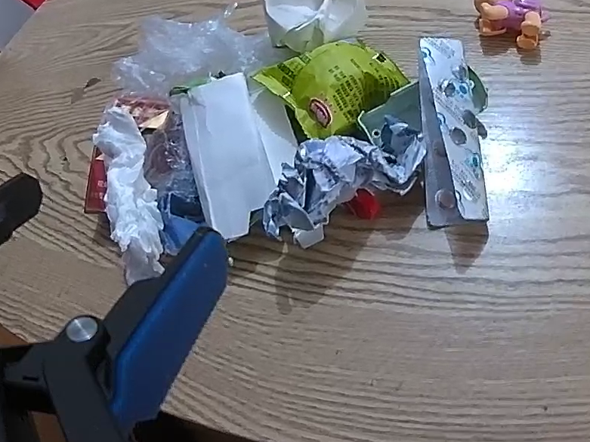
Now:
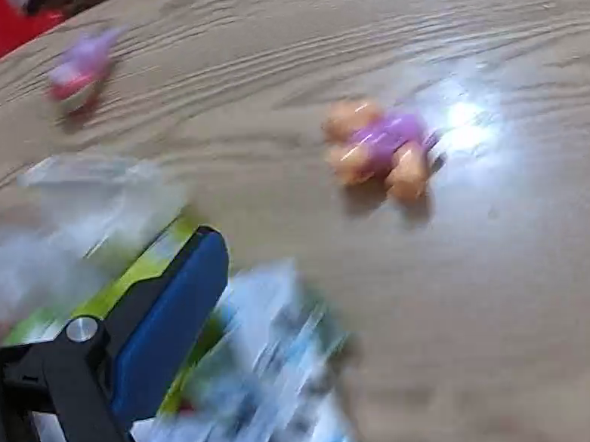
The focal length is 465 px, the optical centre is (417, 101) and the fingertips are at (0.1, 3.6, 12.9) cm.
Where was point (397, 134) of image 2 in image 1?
[525, 6]
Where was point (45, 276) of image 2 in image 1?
[226, 57]
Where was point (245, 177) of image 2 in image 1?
[403, 28]
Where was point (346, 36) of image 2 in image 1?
out of view
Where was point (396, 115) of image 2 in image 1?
out of view
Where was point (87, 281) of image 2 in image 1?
[264, 64]
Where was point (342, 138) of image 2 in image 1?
[488, 4]
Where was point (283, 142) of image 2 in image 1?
[435, 11]
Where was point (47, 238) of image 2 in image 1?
[240, 32]
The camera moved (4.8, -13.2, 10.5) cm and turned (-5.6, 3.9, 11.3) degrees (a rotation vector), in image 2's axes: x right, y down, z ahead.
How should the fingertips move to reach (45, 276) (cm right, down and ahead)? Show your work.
Same point in image 1: (226, 57)
Lens distortion: too large to triangulate
Estimated depth ≈ 18.1 cm
Right of the camera ≈ -20.6 cm
Down from the camera ≈ 9.7 cm
From the fingertips = (right, down, depth) - fingertips = (-20.6, 9.7, 18.1) - (0.1, 3.6, 12.9) = (-20.7, 6.1, 5.2) cm
Is that point where the fingertips would close? no
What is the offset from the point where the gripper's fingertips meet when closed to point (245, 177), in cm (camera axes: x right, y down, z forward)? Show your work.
Same point in image 1: (403, 28)
Lens distortion: small
Corrected for the turn = (403, 28) rotated by (5.6, -3.9, -11.3) degrees = (352, -12)
Disparity in y = -12 - 177 = -189 px
Pixels from centre = -12 - 101 = -113 px
Depth = (focal length · move down - pixels from centre · move ahead) / disparity = (465 · (-13.2) - (-113) · 10.5) / (-189) = (-6138 - (-1186.5)) / (-189) = -4951.5 / (-189) = 26.2 cm
Right of the camera ≈ -10.3 cm
Down from the camera ≈ 4.6 cm
From the fingertips = (right, down, depth) - fingertips = (-10.3, 4.6, 26.2) - (0.1, 3.6, 12.9) = (-10.4, 1.0, 13.3) cm
Is that point where the fingertips would close? no
